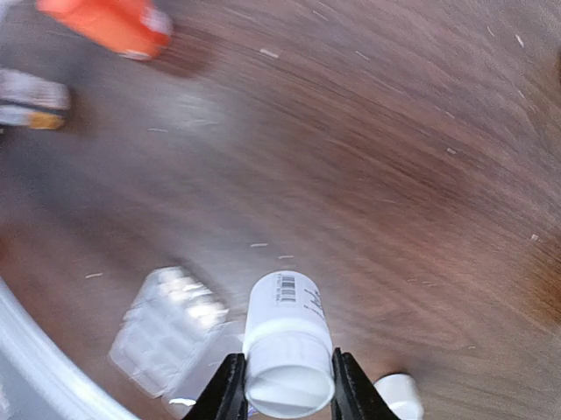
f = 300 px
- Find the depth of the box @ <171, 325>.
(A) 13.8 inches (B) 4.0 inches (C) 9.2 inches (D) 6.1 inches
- C
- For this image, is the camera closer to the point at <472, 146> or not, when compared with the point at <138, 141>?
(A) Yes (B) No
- A
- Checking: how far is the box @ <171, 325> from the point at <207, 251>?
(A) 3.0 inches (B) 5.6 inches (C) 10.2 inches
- A
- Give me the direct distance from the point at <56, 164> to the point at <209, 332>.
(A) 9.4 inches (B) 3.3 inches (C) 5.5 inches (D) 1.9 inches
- A
